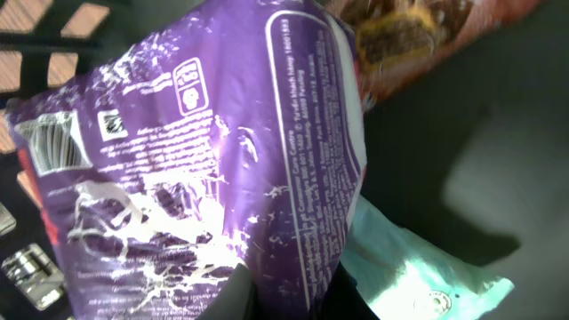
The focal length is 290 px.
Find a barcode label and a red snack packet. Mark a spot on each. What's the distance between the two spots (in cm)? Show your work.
Barcode label: pixel (50, 132), depth ~ 10.3 cm
Red snack packet: pixel (412, 31), depth ~ 9.7 cm
Offset across the image ~ 13.2 cm
Depth offset = 10.3 - 9.7 = 0.6 cm
Distance = sqrt(offset across the image**2 + depth offset**2) = sqrt(13.2**2 + 0.6**2) = 13.2 cm
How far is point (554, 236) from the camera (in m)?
0.124
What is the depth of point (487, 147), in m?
0.119
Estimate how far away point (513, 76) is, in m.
0.108
